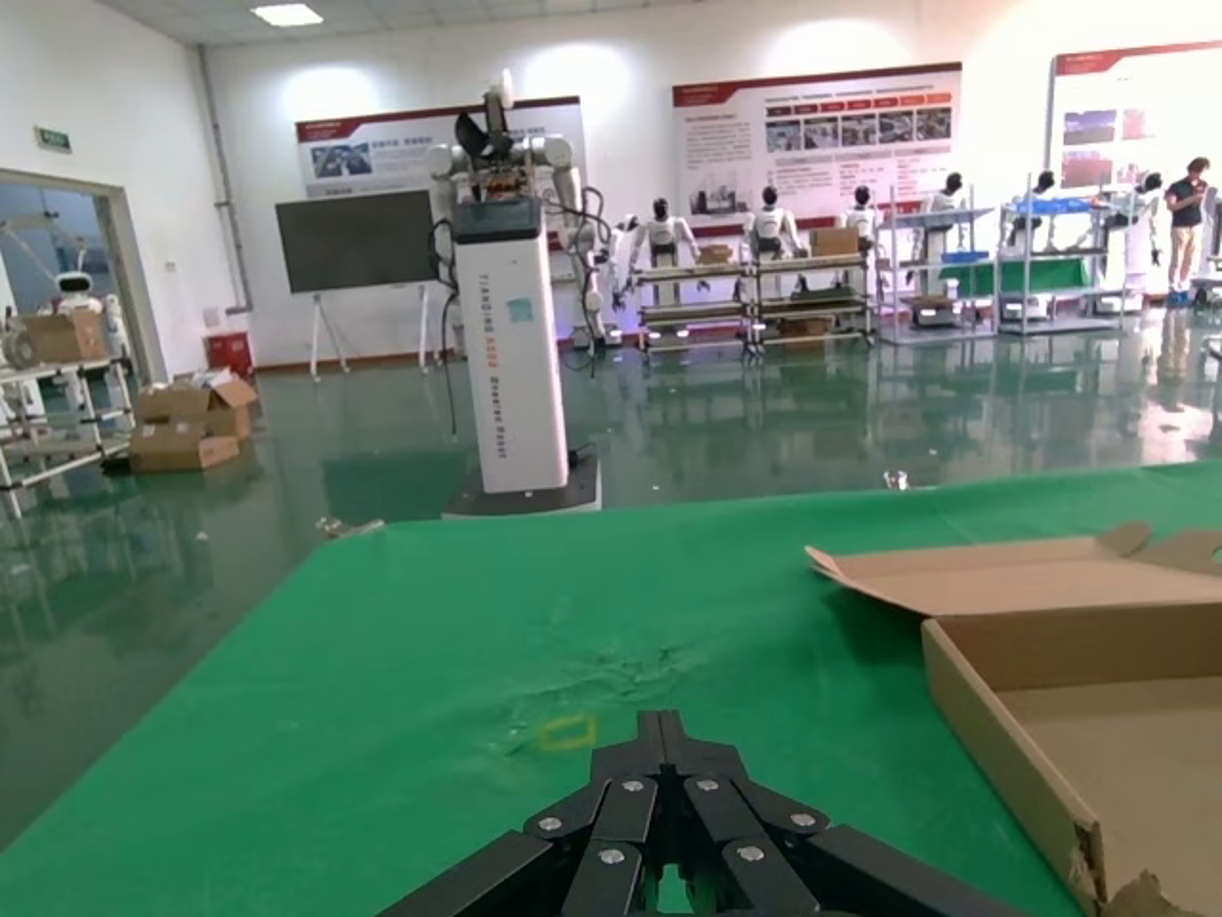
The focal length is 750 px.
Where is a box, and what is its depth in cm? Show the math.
Position in the image: (73, 335)
Endpoints: (62, 314), (68, 361)
Apparent span = sqrt((68 - 62)^2 + (361 - 314)^2) = 47 px
Real span: about 28.3 cm
Depth = focal length * real span / apparent span = 750 * 28.3 / 47 = 451.6 cm
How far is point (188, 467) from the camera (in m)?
4.54
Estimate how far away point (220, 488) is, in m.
3.95
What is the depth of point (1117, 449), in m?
3.30
